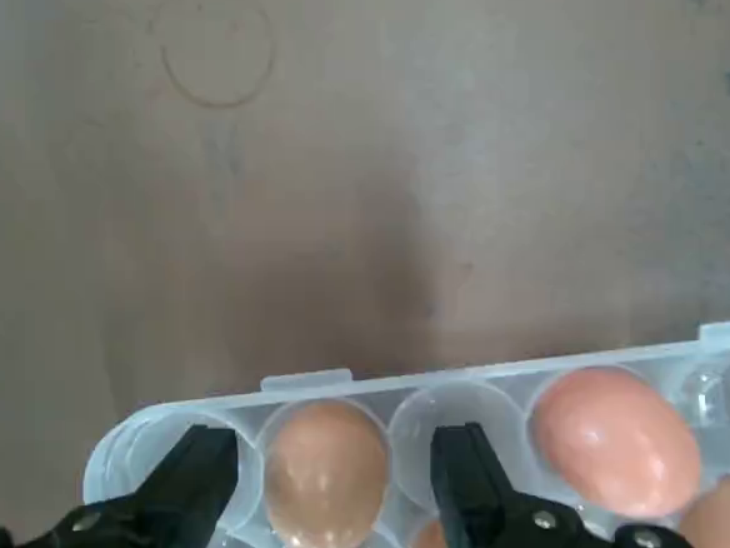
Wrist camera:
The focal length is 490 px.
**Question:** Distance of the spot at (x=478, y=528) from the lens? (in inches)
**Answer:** The depth is 3.8 inches.

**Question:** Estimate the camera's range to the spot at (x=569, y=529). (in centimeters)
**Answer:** It's about 8.8 centimeters away.

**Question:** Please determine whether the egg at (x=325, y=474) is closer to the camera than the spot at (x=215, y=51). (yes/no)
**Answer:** yes

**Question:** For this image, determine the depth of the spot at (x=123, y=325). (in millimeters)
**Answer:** Approximately 195 millimeters.

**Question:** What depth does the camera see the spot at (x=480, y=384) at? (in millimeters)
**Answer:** Roughly 164 millimeters from the viewpoint.

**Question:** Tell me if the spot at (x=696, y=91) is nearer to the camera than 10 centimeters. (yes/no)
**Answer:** no

